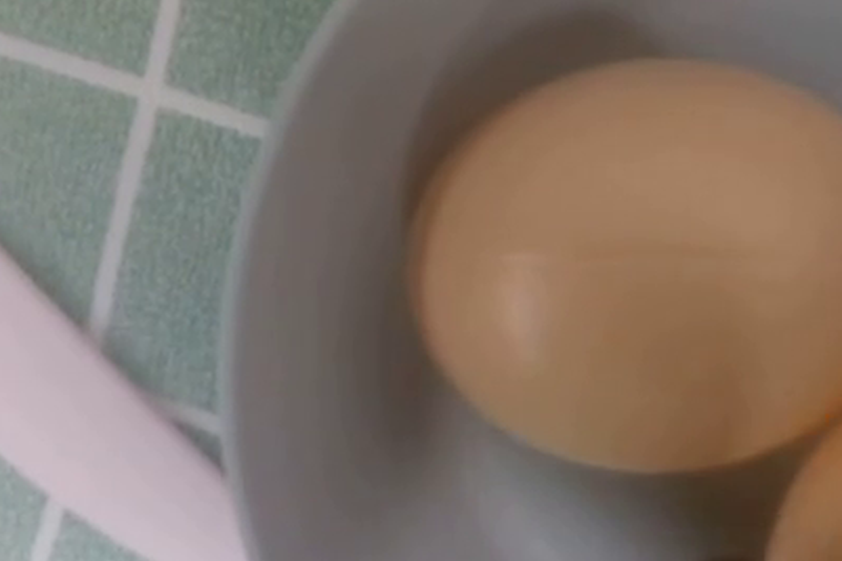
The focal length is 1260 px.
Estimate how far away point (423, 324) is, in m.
0.135
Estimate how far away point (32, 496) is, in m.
0.176
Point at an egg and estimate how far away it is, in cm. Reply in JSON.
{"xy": [666, 255], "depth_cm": 12.3}
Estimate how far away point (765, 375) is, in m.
0.126
